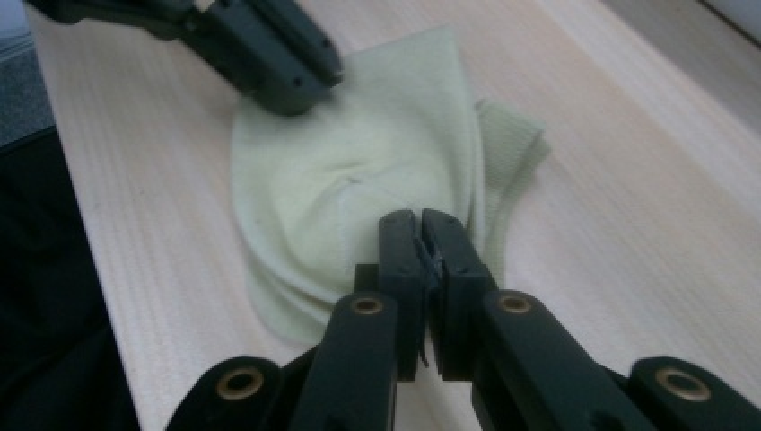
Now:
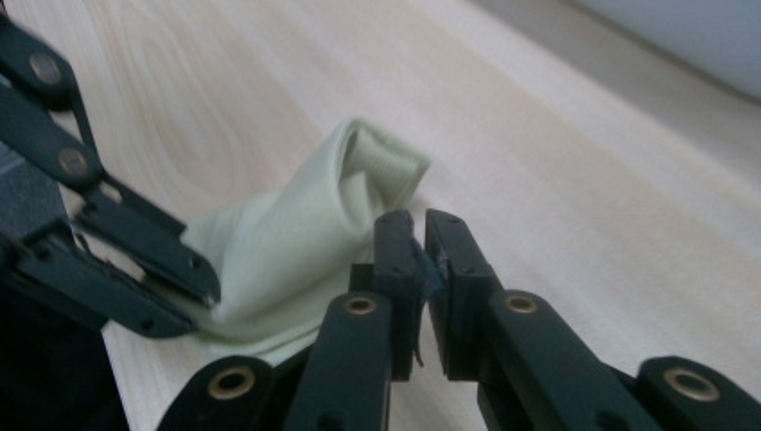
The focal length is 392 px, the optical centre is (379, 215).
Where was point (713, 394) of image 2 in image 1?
on the gripper
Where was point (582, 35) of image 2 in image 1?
[654, 0]
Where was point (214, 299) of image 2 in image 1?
moved
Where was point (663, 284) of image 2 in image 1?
[712, 284]
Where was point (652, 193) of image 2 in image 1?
[711, 185]
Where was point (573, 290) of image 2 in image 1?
[617, 279]
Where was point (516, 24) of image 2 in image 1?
out of view
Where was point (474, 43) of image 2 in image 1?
out of view
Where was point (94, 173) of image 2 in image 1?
moved
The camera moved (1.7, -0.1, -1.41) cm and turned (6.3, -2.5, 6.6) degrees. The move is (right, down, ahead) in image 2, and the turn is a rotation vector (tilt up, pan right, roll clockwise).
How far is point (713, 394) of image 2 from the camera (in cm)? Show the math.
Match in image 1: it moves with the camera, so can't triangulate
Depth ≈ 5.0 cm
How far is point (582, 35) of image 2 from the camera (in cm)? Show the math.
Match in image 1: (654, 0)
Lens distortion: small
With the camera's turn undone = (654, 0) rotated by (-6.3, 2.5, -6.6) degrees = (640, 18)
Disparity in x = 640 - 582 = 58 px
Pixels from centre = 640 - 379 = 261 px
Depth = (focal length * move right - pixels from centre * move ahead) / disparity = (392 * 1.7 - 261 * (-1.41)) / 58 = (666.4 - (-368.01)) / 58 = 1034.41 / 58 = 17.8 cm
